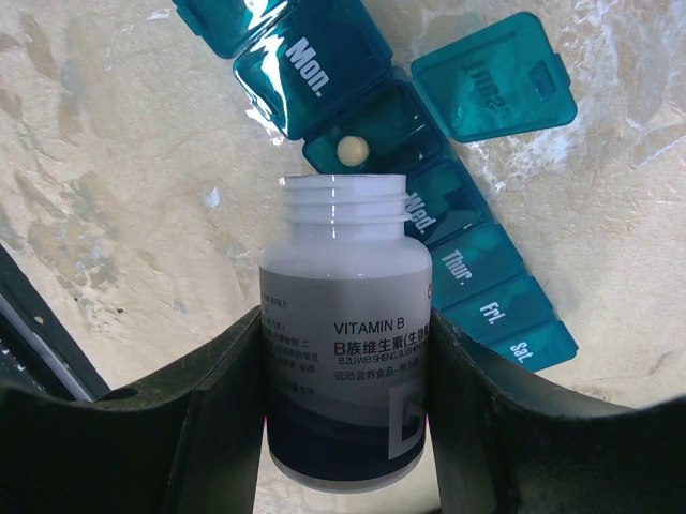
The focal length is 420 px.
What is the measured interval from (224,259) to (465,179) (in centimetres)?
11.1

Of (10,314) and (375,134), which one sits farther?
(10,314)

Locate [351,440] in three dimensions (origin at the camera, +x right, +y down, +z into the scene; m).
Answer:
(0.000, 0.046, 0.109)

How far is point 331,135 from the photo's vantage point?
0.423ft

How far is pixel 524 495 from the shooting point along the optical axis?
67mm

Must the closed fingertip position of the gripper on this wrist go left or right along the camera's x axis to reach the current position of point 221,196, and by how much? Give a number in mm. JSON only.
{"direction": "left", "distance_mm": 51}

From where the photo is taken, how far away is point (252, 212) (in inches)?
6.82

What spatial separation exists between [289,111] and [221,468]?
0.310 ft

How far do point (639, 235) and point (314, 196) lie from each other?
0.463 ft

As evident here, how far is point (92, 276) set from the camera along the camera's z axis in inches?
7.93

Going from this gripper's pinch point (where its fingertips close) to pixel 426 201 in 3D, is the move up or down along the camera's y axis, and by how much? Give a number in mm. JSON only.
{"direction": "up", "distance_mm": 38}

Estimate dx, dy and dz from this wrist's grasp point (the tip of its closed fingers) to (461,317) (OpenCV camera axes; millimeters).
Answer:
(45, 4, 20)

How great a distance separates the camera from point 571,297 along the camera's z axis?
0.191 meters

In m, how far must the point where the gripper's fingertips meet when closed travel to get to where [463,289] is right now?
0.046

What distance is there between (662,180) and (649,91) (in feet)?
0.119

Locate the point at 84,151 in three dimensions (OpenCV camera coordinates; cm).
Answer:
(-10.3, -4.3, 16.1)

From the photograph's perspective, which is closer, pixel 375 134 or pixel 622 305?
pixel 375 134

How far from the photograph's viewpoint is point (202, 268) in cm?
19.3

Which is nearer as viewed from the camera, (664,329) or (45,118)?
(45,118)

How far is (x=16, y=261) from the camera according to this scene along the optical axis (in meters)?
0.198

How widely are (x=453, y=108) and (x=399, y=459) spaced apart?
0.323 feet

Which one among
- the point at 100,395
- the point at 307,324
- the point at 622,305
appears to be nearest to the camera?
the point at 307,324

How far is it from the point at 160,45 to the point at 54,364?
21.4 cm

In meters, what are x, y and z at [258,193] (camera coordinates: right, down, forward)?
(-0.037, -0.028, 0.168)

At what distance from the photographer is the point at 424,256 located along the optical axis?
0.113 meters

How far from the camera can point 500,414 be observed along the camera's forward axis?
72 millimetres

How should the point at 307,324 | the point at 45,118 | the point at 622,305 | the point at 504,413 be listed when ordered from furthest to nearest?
the point at 622,305
the point at 45,118
the point at 307,324
the point at 504,413
